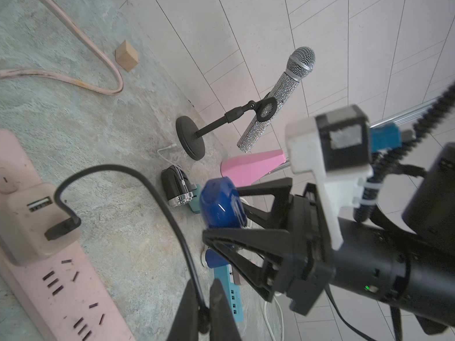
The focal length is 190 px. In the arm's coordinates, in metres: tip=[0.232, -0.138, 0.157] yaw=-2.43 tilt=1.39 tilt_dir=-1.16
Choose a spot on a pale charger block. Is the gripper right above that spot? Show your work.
Pale charger block: pixel (32, 222)
Spot straight below the gripper: (53, 317)
Gap right in the image ≈ -0.051 m
Gap up in the image ≈ 0.044 m
Image right, in the arm's axes = (cos(yaw), sin(yaw)) = (cos(-2.43), sin(-2.43)) = (-0.757, -0.653)
Image up, in the arm's axes = (-sin(yaw), cos(yaw)) = (0.653, -0.757)
Move = gap right × image right + gap up × image up = -0.051 × (-0.757, -0.653) + 0.044 × (0.653, -0.757) = (0.067, 0.000) m
Goal = tip + move = (0.232, -0.138) + (0.067, 0.000) = (0.299, -0.138) m
Length of the move = √(0.067² + 0.000²) = 0.067 m
Lined up (within 0.02 m)? 0.067 ≥ 0.02, so no
